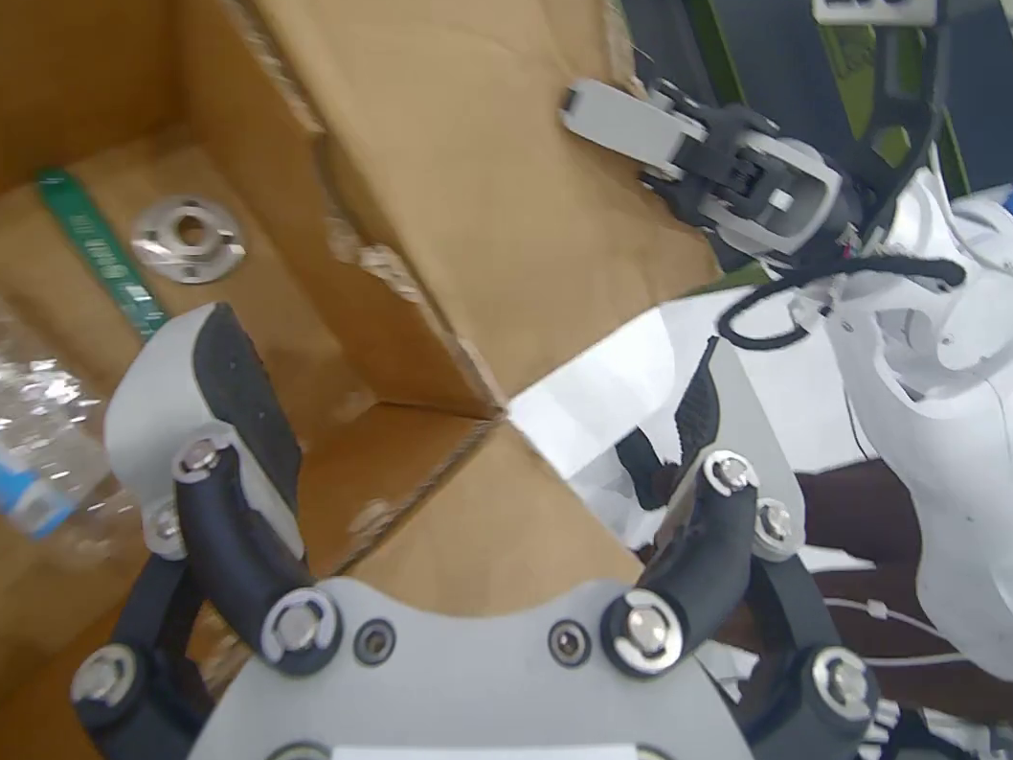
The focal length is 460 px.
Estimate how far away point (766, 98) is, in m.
1.05
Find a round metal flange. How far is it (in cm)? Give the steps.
Position in the image: (189, 240)
Edge pixels: (161, 200), (215, 281)
Size in pixels = sqrt((215 - 161)^2 + (281 - 200)^2) = 97 px
Physical size: about 5.7 cm
Distance from the camera = focal length * physical size / size in pixels = 460 * 5.7 / 97 = 27.0 cm
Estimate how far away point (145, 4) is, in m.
0.19
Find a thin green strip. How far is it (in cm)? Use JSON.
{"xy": [105, 245], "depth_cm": 25.7}
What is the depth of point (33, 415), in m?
0.23
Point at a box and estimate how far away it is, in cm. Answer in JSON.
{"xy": [25, 49], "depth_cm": 17.2}
